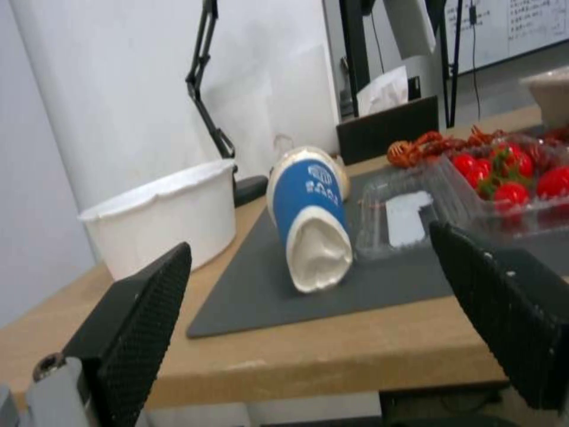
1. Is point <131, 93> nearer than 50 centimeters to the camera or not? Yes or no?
no
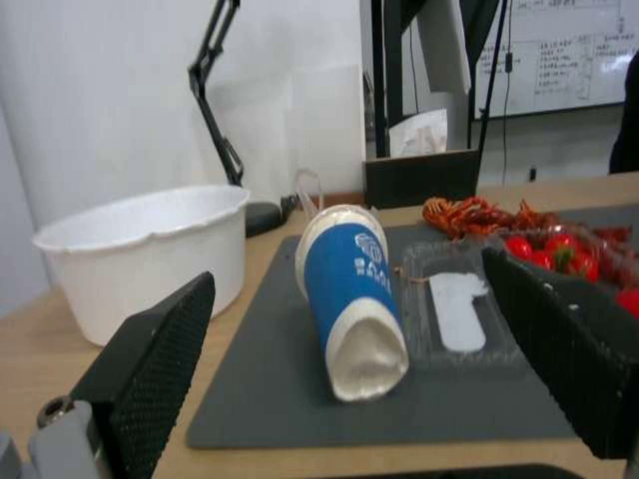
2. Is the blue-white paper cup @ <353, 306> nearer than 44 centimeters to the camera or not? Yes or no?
yes
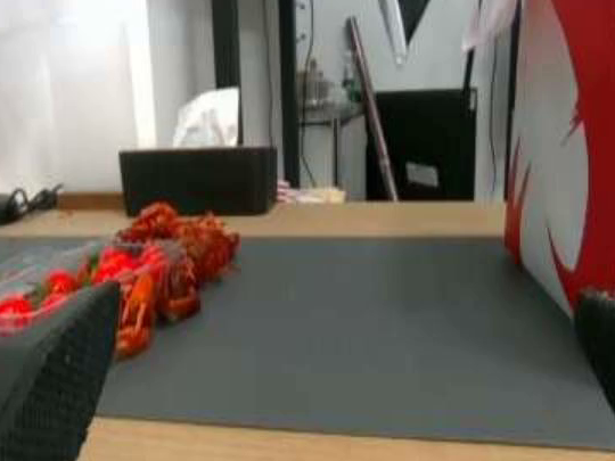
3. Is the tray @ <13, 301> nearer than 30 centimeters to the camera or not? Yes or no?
no
